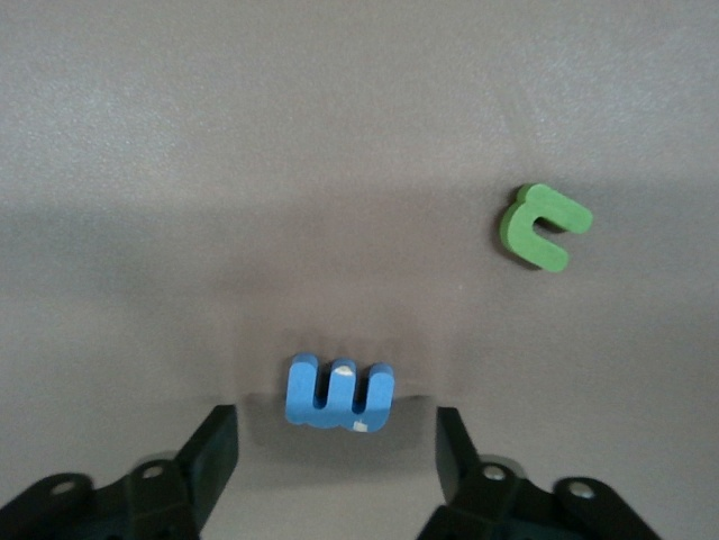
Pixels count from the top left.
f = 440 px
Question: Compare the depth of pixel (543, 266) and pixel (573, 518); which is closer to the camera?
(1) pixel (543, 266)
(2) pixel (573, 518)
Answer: 2

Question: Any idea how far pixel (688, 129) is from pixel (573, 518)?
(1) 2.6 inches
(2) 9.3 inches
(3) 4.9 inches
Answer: 3

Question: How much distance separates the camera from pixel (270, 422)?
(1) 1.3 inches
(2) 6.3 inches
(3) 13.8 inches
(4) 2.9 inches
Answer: 2

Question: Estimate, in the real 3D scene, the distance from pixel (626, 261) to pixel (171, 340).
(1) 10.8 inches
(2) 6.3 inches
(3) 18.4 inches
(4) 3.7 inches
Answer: 2

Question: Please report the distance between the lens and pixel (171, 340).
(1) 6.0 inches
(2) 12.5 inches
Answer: 1

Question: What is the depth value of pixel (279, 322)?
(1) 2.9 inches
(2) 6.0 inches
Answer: 2

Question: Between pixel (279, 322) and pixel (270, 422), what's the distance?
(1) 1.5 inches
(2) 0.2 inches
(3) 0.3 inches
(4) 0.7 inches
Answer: 1

